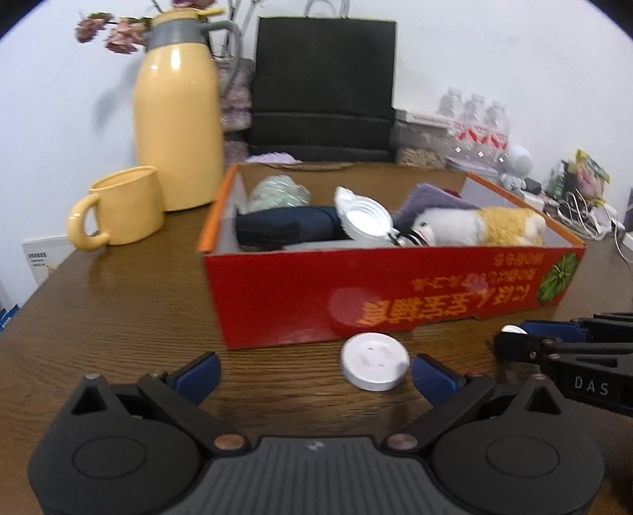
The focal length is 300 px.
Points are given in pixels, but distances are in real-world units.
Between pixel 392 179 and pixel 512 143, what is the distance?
19.54 inches

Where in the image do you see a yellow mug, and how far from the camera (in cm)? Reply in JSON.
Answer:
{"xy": [119, 208], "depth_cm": 27.2}

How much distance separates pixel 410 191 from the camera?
1.210 feet

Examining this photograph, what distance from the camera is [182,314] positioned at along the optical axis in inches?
8.15

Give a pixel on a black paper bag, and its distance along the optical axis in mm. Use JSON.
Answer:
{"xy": [325, 87], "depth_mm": 427}

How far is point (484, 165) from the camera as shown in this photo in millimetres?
514

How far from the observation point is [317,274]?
0.152 m

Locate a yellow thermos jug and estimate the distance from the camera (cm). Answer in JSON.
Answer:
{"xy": [178, 115], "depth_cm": 30.7}

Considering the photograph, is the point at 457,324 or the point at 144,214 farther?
the point at 144,214

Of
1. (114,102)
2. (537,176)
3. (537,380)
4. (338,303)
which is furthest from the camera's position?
(537,176)

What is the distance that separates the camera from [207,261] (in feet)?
0.453

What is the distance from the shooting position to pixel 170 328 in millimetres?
194

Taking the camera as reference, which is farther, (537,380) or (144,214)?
(144,214)

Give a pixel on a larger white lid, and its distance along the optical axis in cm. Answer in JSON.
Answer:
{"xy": [375, 367], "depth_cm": 16.2}

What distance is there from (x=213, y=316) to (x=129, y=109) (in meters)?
0.644

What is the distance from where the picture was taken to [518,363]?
17.1 cm

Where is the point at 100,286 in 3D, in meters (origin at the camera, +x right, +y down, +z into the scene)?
(-0.213, 0.001, 0.231)

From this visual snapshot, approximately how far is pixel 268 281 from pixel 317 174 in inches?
9.09

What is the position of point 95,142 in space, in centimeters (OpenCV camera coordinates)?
(-57.2, -37.0, 52.7)

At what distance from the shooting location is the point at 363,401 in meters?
0.154

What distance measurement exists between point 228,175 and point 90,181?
2.114 ft
